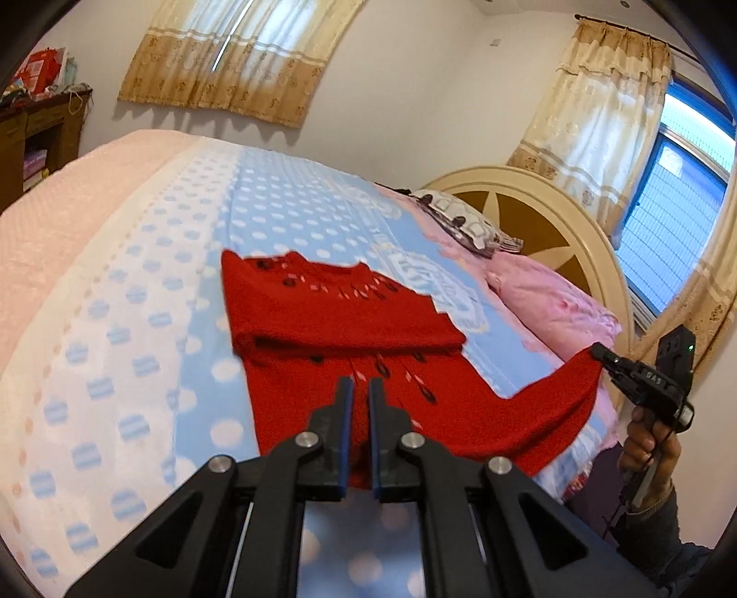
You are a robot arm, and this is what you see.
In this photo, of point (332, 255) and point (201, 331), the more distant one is point (332, 255).
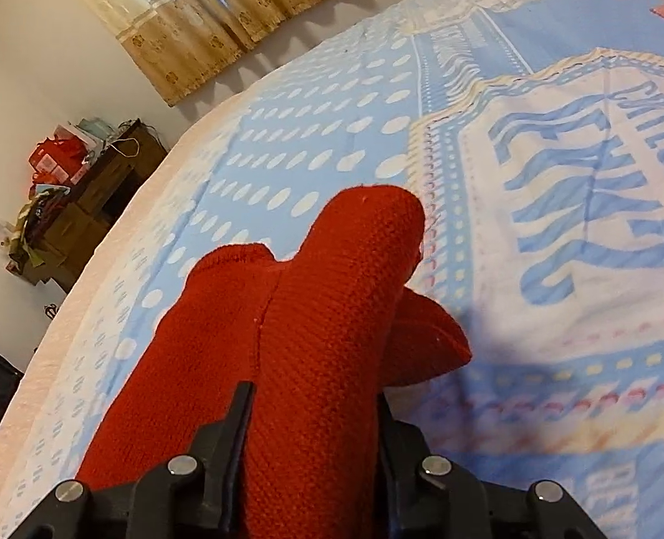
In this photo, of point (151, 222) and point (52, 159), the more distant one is point (52, 159).
